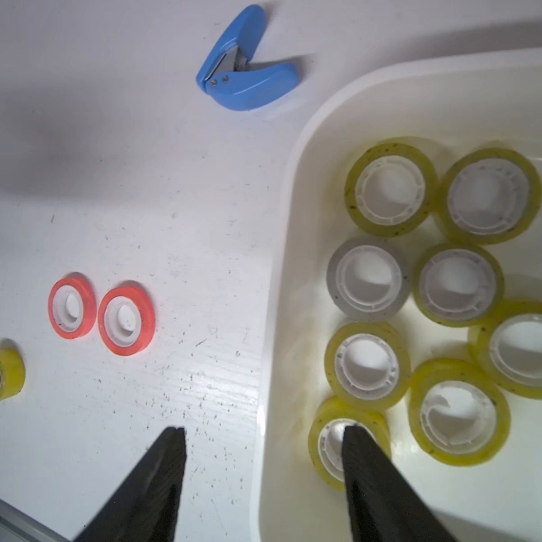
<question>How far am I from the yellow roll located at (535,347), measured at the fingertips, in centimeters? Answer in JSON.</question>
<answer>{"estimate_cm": 16.4}</answer>
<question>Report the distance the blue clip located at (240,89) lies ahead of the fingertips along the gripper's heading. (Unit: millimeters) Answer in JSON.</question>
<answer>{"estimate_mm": 158}</answer>
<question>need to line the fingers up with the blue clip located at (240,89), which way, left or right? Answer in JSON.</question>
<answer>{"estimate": "left"}</answer>
